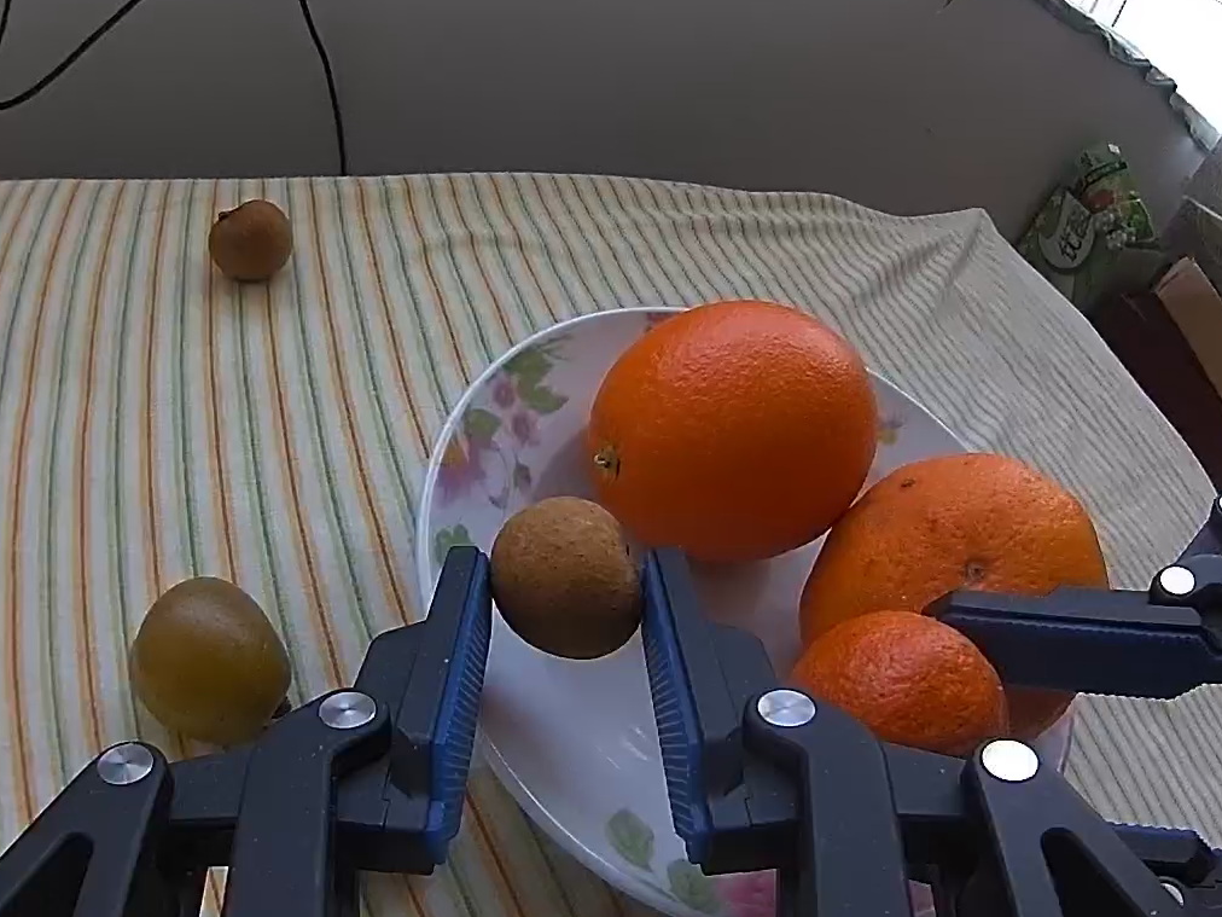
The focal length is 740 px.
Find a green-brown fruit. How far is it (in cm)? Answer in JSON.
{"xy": [208, 659], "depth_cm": 11.6}
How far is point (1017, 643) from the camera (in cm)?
10.0
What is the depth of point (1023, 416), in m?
0.30
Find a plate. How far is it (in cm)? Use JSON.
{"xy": [564, 729], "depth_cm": 13.0}
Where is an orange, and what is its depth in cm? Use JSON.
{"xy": [732, 429], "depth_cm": 15.3}
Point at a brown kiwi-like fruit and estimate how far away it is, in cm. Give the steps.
Position in the image: (564, 570)
Edges: (534, 504), (594, 657)
Size in pixels = sqrt((594 - 534)**2 + (657 - 504)**2) = 164 px
Physical size ~ 2.6 cm
Distance from the camera = focal length * physical size / size in pixels = 740 * 2.6 / 164 = 11.7 cm
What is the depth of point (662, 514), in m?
0.16
